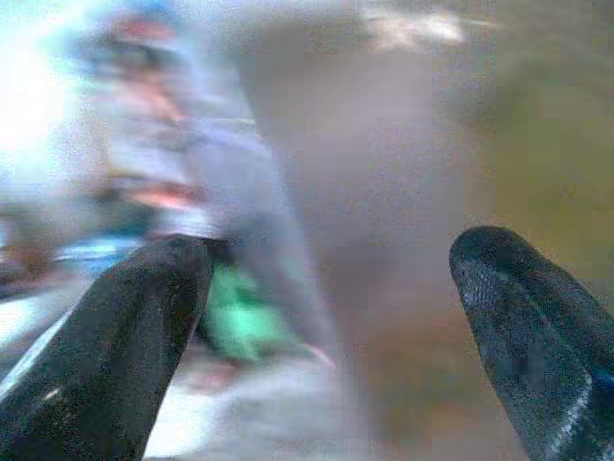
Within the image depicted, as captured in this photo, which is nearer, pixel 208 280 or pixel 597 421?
pixel 597 421

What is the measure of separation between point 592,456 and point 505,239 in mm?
42

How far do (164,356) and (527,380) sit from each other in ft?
0.218

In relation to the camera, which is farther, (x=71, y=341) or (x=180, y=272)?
(x=180, y=272)

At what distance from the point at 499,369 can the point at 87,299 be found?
0.268ft

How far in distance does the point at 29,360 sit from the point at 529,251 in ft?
0.312

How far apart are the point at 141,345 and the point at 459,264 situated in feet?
0.240

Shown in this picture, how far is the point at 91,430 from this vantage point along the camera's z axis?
5.9 centimetres

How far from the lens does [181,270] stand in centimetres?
8.4

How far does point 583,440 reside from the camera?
2.47 inches

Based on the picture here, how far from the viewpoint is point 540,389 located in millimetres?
69

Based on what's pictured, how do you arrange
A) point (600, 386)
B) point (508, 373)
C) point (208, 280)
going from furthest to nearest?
point (208, 280)
point (508, 373)
point (600, 386)

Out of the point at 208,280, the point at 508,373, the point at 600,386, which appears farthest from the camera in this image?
the point at 208,280

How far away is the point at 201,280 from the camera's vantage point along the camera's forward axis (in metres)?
0.096

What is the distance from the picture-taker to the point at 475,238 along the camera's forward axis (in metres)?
0.095

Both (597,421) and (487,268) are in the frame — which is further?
(487,268)

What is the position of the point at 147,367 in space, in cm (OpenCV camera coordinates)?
(-2.8, 2.4, 6.9)

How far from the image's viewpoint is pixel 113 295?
7.0 cm

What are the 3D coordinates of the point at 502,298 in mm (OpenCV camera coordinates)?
(38, 13, 78)

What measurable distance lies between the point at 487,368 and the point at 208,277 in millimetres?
71

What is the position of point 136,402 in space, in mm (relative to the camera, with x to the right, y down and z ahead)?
(-28, 29, 66)

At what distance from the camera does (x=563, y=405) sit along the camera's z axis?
65mm

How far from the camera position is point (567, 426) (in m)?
0.065
